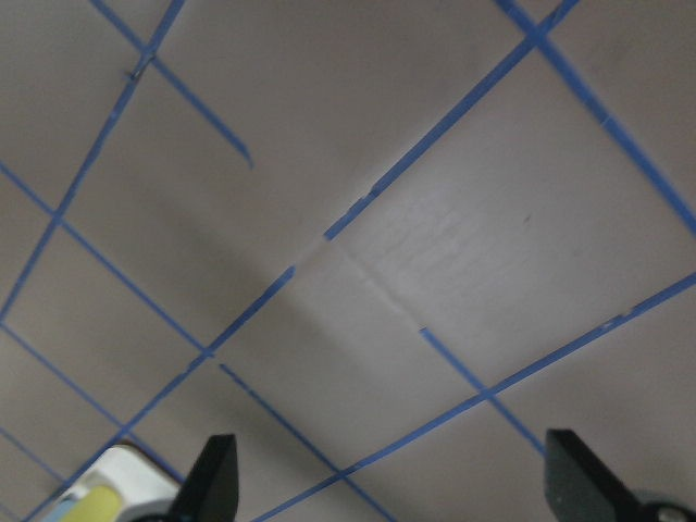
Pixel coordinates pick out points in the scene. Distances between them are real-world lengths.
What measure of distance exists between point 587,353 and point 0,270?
718 mm

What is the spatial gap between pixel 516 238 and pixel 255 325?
0.307 meters

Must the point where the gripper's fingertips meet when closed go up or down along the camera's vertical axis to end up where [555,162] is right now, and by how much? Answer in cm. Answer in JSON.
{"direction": "up", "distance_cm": 13.8}

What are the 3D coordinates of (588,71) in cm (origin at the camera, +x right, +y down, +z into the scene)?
(17.5, -14.0, 37.5)

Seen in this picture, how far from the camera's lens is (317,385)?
0.600 metres

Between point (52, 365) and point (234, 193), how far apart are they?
443 mm

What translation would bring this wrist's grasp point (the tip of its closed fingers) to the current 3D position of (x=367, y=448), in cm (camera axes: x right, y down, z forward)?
(0.5, 17.7, 46.5)

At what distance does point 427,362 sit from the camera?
1.771 feet

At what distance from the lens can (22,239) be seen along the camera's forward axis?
62.4 cm

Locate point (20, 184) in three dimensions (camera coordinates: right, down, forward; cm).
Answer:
(-38.9, -8.6, 58.3)

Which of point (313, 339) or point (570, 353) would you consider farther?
point (313, 339)

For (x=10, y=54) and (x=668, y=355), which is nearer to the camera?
(x=668, y=355)

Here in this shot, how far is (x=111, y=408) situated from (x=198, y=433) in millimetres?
142

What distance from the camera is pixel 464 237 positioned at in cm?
46.3

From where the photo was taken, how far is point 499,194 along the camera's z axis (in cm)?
43.6

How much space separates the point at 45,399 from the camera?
77.0cm

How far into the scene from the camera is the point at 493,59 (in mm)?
389

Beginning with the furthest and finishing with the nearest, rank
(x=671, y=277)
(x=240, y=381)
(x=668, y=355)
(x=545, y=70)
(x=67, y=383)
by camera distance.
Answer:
(x=67, y=383) > (x=240, y=381) > (x=668, y=355) > (x=671, y=277) > (x=545, y=70)

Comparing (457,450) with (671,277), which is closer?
(671,277)

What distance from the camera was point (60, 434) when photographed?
2.628 feet

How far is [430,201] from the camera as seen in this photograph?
456 millimetres

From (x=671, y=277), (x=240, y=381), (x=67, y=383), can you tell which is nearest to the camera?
(x=671, y=277)

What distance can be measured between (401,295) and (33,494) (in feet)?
2.806

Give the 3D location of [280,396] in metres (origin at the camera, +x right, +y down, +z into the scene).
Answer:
(-0.092, 0.172, 0.625)

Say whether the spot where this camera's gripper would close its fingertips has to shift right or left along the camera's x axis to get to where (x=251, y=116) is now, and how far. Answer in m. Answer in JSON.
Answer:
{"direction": "left", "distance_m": 0.106}

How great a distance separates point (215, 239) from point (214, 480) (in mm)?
441

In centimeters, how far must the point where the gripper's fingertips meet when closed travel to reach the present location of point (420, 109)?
32.4
